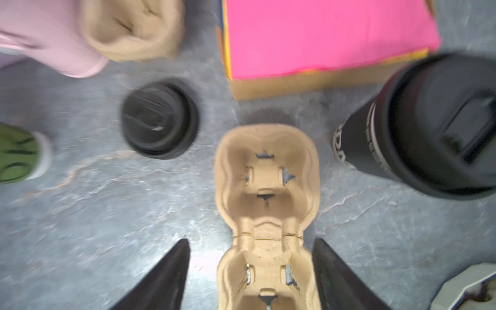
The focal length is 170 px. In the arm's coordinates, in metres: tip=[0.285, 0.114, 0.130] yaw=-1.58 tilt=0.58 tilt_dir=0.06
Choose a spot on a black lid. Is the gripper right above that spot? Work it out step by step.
Black lid: pixel (159, 116)
Where the gripper would land: (254, 212)
Offset right in the picture ≈ -0.109 m
Offset up in the picture ≈ 0.098 m
Picture right, in the arm's axes = (cos(yaw), sin(yaw)) = (cos(-1.58), sin(-1.58)) = (-0.009, -1.000)
Picture up, in the arm's axes = (-sin(yaw), cos(yaw)) = (1.000, -0.009)
Move = offset right × picture right + offset up × picture up = -0.109 × (-0.009, -1.000) + 0.098 × (1.000, -0.009) = (0.099, 0.108) m
Goal = tip + move = (0.285, 0.114) + (0.099, 0.108) = (0.384, 0.222) m
Length of the move = √(0.099² + 0.108²) = 0.147 m
Lined up (within 0.02 m)? 0.147 ≥ 0.02, so no
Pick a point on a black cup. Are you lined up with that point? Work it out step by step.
Black cup: pixel (419, 138)
Where the gripper would land: (254, 212)
Offset right in the picture ≈ 0.096 m
Offset up in the picture ≈ 0.058 m
Picture right, in the arm's axes = (cos(yaw), sin(yaw)) = (cos(-1.58), sin(-1.58)) = (-0.009, -1.000)
Picture up, in the arm's axes = (-sin(yaw), cos(yaw)) = (1.000, -0.009)
Move = offset right × picture right + offset up × picture up = 0.096 × (-0.009, -1.000) + 0.058 × (1.000, -0.009) = (0.057, -0.097) m
Goal = tip + move = (0.285, 0.114) + (0.057, -0.097) = (0.342, 0.017) m
Length of the move = √(0.057² + (-0.097)²) = 0.113 m
Lined up (within 0.02 m)? 0.113 ≥ 0.02, so no
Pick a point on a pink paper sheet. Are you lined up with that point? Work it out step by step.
Pink paper sheet: pixel (288, 37)
Where the gripper would land: (254, 212)
Offset right in the picture ≈ 0.035 m
Offset up in the picture ≈ 0.170 m
Picture right, in the arm's axes = (cos(yaw), sin(yaw)) = (cos(-1.58), sin(-1.58)) = (-0.009, -1.000)
Picture up, in the arm's axes = (-sin(yaw), cos(yaw)) = (1.000, -0.009)
Move = offset right × picture right + offset up × picture up = 0.035 × (-0.009, -1.000) + 0.170 × (1.000, -0.009) = (0.170, -0.037) m
Goal = tip + move = (0.285, 0.114) + (0.170, -0.037) = (0.455, 0.077) m
Length of the move = √(0.170² + (-0.037)²) = 0.174 m
Lined up (within 0.02 m)? 0.174 ≥ 0.02, so no
